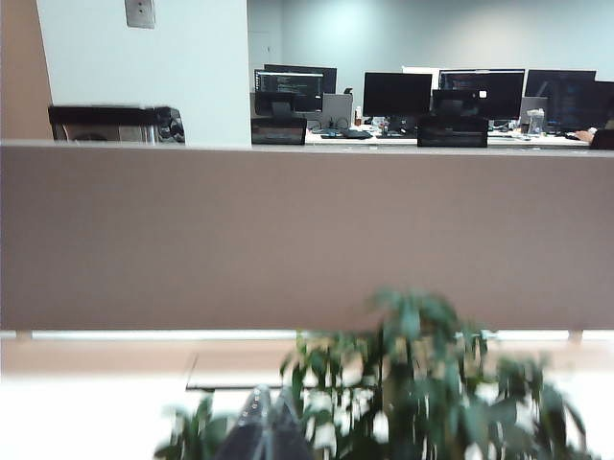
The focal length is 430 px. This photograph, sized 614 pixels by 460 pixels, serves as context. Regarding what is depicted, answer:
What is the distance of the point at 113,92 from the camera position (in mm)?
2012

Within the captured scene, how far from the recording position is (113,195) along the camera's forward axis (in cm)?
70.6

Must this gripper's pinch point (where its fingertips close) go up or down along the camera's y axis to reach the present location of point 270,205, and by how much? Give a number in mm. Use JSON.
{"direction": "up", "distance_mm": 81}

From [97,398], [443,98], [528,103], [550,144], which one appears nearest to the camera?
[97,398]

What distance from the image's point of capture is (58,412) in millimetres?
611

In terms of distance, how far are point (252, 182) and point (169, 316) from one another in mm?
293

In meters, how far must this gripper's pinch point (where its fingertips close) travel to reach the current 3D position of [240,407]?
0.573

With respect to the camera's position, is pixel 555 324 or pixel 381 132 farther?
pixel 381 132

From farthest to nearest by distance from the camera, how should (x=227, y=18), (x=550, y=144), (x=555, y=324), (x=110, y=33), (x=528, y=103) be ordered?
(x=528, y=103) > (x=550, y=144) > (x=227, y=18) > (x=110, y=33) > (x=555, y=324)

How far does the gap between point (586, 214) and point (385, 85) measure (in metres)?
3.596

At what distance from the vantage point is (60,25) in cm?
181.6

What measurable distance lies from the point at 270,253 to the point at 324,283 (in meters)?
0.112

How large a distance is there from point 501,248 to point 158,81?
6.218 feet

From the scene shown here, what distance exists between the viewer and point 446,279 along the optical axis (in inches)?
30.66

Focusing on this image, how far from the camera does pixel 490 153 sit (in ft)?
2.321

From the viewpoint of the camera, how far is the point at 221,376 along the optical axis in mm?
692

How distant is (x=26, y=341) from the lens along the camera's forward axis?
2.522ft

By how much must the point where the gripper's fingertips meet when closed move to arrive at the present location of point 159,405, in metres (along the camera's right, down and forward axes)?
(-0.214, 0.213, 0.533)

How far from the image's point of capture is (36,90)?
1.763m

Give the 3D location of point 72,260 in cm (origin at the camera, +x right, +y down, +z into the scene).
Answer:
(-41.0, 4.9, 73.9)

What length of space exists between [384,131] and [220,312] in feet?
12.296

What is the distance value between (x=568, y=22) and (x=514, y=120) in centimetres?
133.8

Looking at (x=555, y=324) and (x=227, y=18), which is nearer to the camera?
(x=555, y=324)

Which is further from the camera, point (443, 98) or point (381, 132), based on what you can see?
point (381, 132)

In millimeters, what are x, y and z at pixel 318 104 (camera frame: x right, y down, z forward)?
(29, -1278, 4402)

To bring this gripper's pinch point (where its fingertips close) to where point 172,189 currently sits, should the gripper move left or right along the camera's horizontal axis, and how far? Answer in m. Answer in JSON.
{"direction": "left", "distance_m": 0.222}

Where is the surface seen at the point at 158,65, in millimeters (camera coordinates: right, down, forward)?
(-750, -795, 2100)
